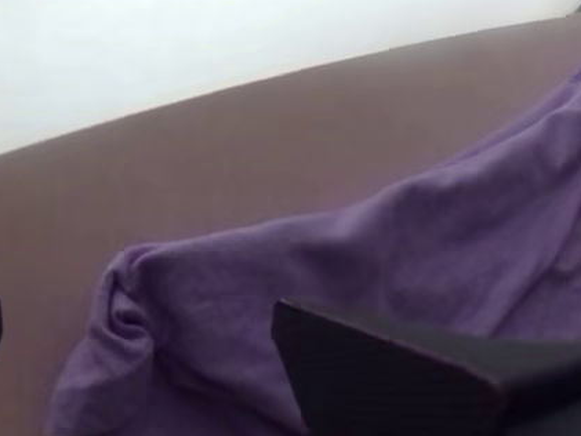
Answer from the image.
1. Between the surface at (151,191) and the surface at (151,75), how much farther out is the latter? I need it in mm.
approximately 106 mm
2. I want to know how far the surface at (491,433) is from the camera. I need it in mm.
approximately 53 mm
3. distance from camera to the surface at (79,36)? I need it in mm.
approximately 278 mm
4. Checking: how far is the surface at (77,140) from my camera right now? I need it in mm.
approximately 205 mm
5. the surface at (355,10) further from lens than the surface at (48,287)
yes
